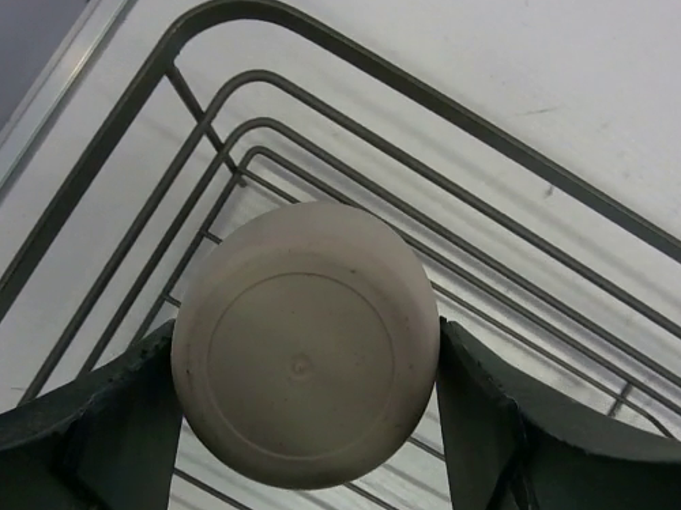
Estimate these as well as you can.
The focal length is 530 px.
<question>Find the distance between the surface at <500, 302> and the camera. No need to be exact. Use a full sentence.</question>
<answer>The distance between the camera and the surface at <500, 302> comes out to 10 inches.</answer>
<question>How far is the surface at <661, 87> located from the surface at <576, 231>? No need to be exact. Use a full sentence.</question>
<answer>The real-world distance between the surface at <661, 87> and the surface at <576, 231> is approximately 3 inches.</answer>
<question>What distance separates the surface at <621, 373> from the surface at <500, 302>? No need to be exact. Use a full sentence.</question>
<answer>The surface at <621, 373> and the surface at <500, 302> are 3 inches apart.</answer>
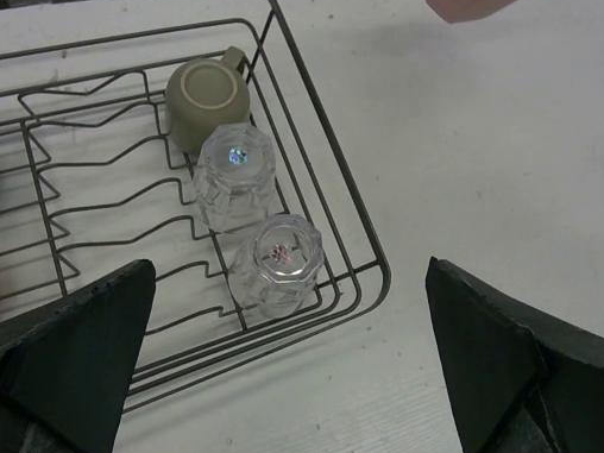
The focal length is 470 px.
<question>Find the distance between the surface at <414, 145> and the camera. No need to be exact. Use a full sentence.</question>
<answer>The distance between the camera and the surface at <414, 145> comes out to 17 inches.</answer>
<question>How far is the surface at <162, 61> located from the surface at <504, 314>? No need to be exact. Use a full sentence.</question>
<answer>The real-world distance between the surface at <162, 61> and the surface at <504, 314> is approximately 16 inches.</answer>
<question>What distance separates the surface at <414, 145> from the surface at <44, 291>? No need to be exact. Use a full sentence.</question>
<answer>The surface at <414, 145> and the surface at <44, 291> are 13 inches apart.</answer>
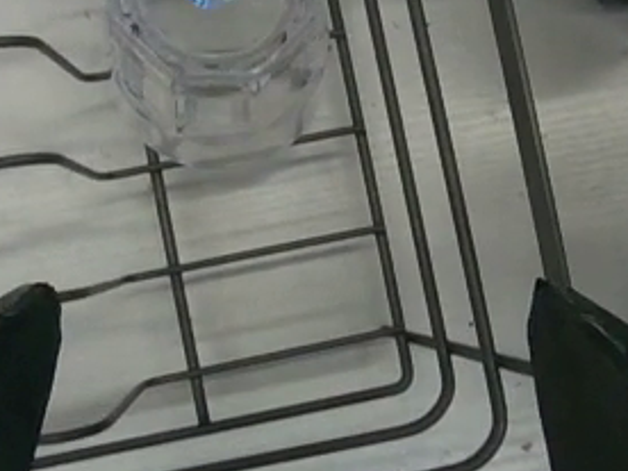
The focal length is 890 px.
<question>Find the distance between the surface at <369, 144> and the camera. No need to be exact. Use a full sentence.</question>
<answer>The distance between the camera and the surface at <369, 144> comes out to 11 inches.</answer>
<question>How far is the surface at <369, 144> located from the surface at <299, 32>? No need to be exact. Use a full sentence.</question>
<answer>The real-world distance between the surface at <369, 144> and the surface at <299, 32> is approximately 4 inches.</answer>
<question>What distance separates the surface at <276, 187> from the surface at <592, 92>? No need to be exact. Use a full sentence.</question>
<answer>The surface at <276, 187> and the surface at <592, 92> are 4 inches apart.</answer>
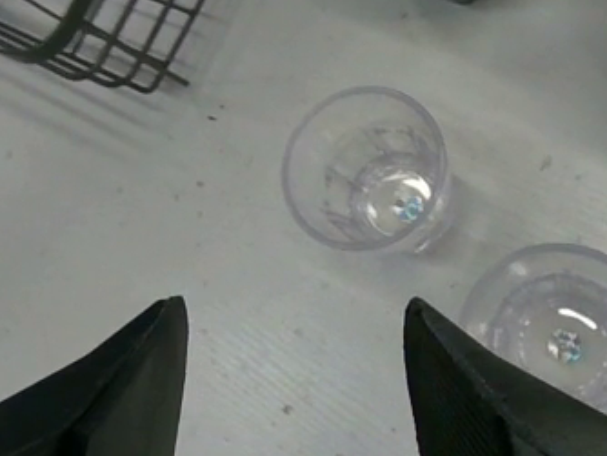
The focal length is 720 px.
<question>Find the distance between the surface at <164, 144> and the camera. No need to be exact. Use a full sentence.</question>
<answer>The distance between the camera and the surface at <164, 144> comes out to 15 inches.</answer>
<question>How far is the surface at <115, 431> located from the surface at <244, 273>? No need to be exact. Use a full sentence.</question>
<answer>The real-world distance between the surface at <115, 431> and the surface at <244, 273> is approximately 10 inches.</answer>
<question>What distance separates the surface at <455, 144> from the surface at <228, 71>? No need to be exact. Use a full sentence.</question>
<answer>The surface at <455, 144> and the surface at <228, 71> are 5 inches apart.</answer>
